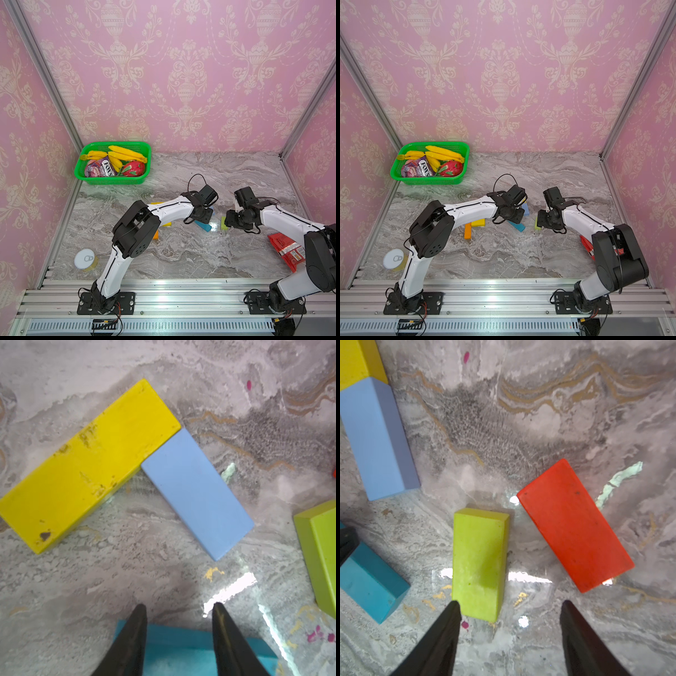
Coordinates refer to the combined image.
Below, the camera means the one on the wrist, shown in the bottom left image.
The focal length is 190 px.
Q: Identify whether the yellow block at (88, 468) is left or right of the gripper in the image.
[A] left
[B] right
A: A
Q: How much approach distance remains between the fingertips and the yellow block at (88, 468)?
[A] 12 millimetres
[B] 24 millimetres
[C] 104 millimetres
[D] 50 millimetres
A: B
